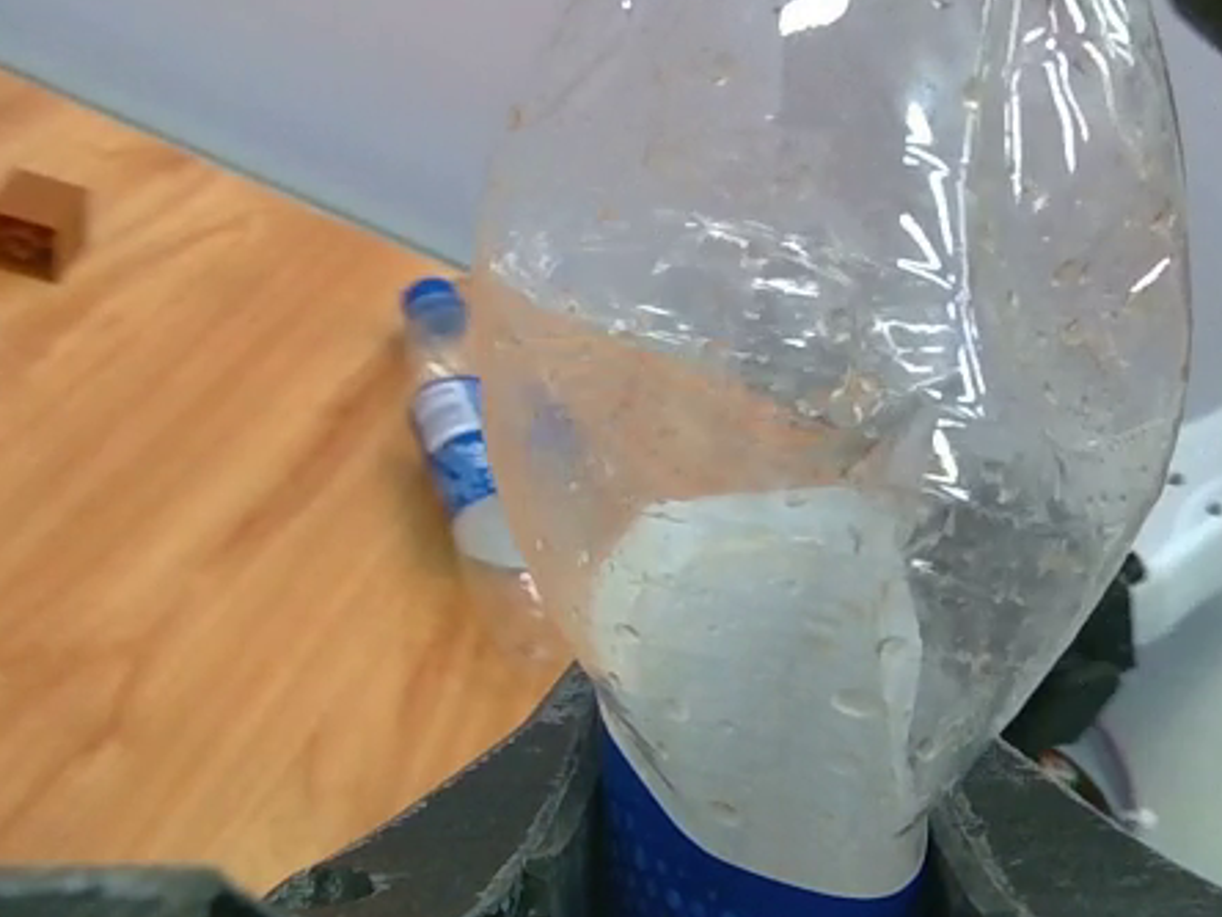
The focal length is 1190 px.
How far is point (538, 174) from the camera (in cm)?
9.3
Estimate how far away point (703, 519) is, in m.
0.082
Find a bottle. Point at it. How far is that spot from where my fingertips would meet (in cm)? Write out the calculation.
Where the fingertips would meet: pixel (761, 657), depth ~ 14.9 cm
Bottle: pixel (835, 246), depth ~ 8.2 cm
Forward = object depth - fingertip depth = 8.2 - 14.9 = -6.7 cm
Right of the fingertips ~ 0.6 cm
Down from the fingertips ~ -3.6 cm
Straight-line distance = sqrt(forward**2 + right**2 + down**2) = sqrt((-6.7)**2 + 0.6**2 + (-3.6)**2) = 7.6 cm
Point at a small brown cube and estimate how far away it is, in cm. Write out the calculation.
Pixel: (34, 216)
Opposite edges: (21, 270), (46, 177)
Size in pixels = sqrt((46 - 21)**2 + (270 - 177)**2) = 96 px
Real size ~ 4.4 cm
Depth = focal length * real size / size in pixels = 1190 * 4.4 / 96 = 54.5 cm
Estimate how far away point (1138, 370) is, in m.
0.090
